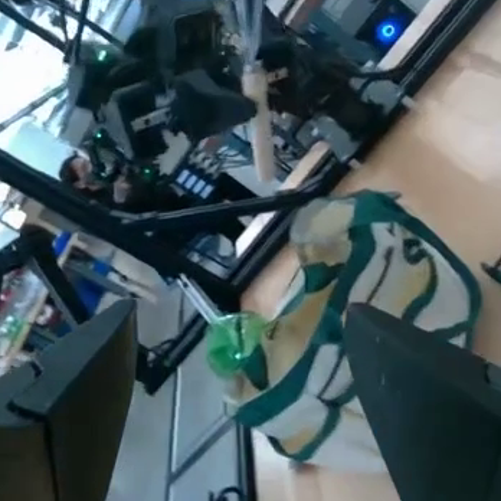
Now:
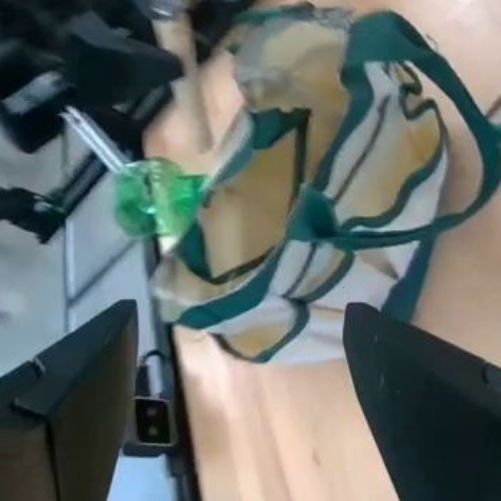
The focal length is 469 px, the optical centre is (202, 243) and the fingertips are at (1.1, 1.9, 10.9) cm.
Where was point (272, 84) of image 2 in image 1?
[322, 246]
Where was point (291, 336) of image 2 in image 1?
[326, 433]
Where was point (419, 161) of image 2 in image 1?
[417, 293]
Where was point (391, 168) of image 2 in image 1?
[397, 298]
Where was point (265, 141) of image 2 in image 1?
[313, 287]
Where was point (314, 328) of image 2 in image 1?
[351, 436]
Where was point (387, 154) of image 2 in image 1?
[394, 288]
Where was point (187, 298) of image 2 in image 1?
[245, 398]
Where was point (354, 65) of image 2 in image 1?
[359, 225]
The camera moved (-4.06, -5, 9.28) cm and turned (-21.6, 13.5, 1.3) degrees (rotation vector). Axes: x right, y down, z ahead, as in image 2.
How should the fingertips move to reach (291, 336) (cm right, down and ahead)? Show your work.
Match in image 1: (326, 433)
Lens distortion: small
Corrected for the turn = (326, 433) rotated by (21.6, -13.5, -1.3) degrees = (209, 242)
Disparity in y = 242 - 336 = -94 px
Pixels from centre = 242 - 243 = -1 px
Depth = (focal length × move down - pixels from centre × move ahead) / disparity = (469 × (-5) - (-1) × 9.28) / (-94) = (-2345 - (-9.28)) / (-94) = -2335.72 / (-94) = 24.8 cm
Right of the camera = (x - centre x) × depth / focal length = (291 - 202) × 24.8 / 469 = 4.7 cm
Down from the camera = (y - centre y) × depth / focal length = (336 - 243) × 24.8 / 469 = 4.9 cm
Offset = (right, down, depth) - fingertips = (4.7, 4.9, 24.8) - (1.1, 1.9, 10.9) = (3.6, 3.0, 13.9) cm
Would the fingertips close on that exact spot? no
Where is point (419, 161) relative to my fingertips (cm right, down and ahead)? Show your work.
Match in image 1: (417, 293)
Lens distortion: small
Corrected for the turn = (417, 293) rotated by (21.6, -13.5, -1.3) degrees = (297, 111)
Disparity in x = 297 - 419 = -122 px
Pixels from centre = 297 - 202 = 95 px
Depth = (focal length × move right - pixels from centre × move ahead) / disparity = (469 × (-4.06) - 95 × 9.28) / (-122) = (-1904.14 - 881.6) / (-122) = -2785.74 / (-122) = 22.8 cm
Right of the camera = (x - centre x) × depth / focal length = (419 - 202) × 22.8 / 469 = 10.5 cm
Down from the camera = (y - centre y) × depth / focal length = (161 - 243) × 22.8 / 469 = -4.0 cm
Offset = (right, down, depth) - fingertips = (10.5, -4.0, 22.8) - (1.1, 1.9, 10.9) = (9.4, -5.9, 11.9) cm
Would the fingertips close on that exact spot? no
